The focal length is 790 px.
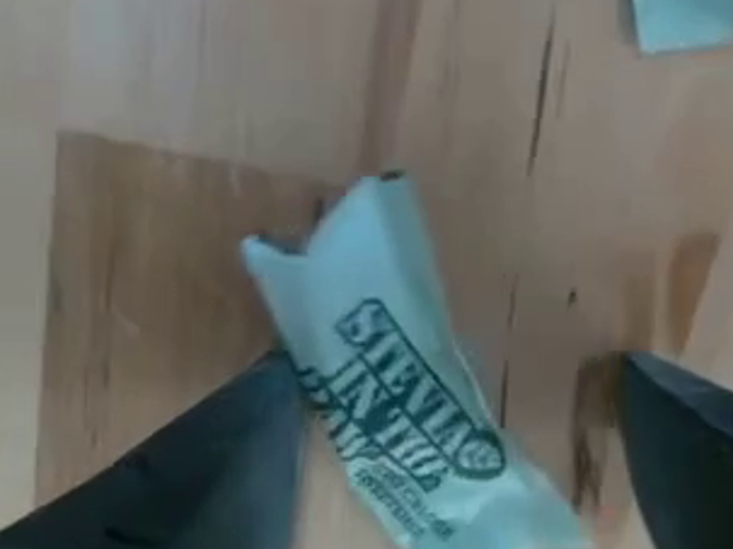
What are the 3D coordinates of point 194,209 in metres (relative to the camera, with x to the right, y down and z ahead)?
(-0.022, -0.009, 0.103)

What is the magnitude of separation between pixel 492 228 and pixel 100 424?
0.063 metres

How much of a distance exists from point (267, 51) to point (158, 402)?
0.051 meters

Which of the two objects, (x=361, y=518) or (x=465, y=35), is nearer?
(x=465, y=35)

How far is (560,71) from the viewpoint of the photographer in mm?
92

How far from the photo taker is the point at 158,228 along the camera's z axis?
104mm

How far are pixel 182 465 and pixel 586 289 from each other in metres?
0.055

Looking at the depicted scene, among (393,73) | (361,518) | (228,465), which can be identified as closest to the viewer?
(228,465)

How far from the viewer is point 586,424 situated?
0.348ft

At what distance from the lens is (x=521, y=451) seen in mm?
108

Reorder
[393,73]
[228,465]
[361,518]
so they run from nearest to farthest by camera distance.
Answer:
[228,465], [393,73], [361,518]

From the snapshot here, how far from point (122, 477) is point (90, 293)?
0.141 feet

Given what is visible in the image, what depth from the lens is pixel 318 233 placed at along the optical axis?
0.100m

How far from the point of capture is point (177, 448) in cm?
7.7

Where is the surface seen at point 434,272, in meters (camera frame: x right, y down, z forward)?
(0.009, 0.000, 0.101)

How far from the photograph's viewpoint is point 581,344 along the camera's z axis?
0.337 feet

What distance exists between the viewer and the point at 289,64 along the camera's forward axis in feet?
0.314

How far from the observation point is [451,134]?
0.316 ft

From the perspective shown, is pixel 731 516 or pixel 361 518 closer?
pixel 731 516

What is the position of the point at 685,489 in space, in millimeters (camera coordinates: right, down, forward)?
(35, 24, 85)

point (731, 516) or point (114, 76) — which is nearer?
point (731, 516)

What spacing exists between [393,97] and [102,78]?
0.037m

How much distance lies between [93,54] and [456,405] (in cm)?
6.4
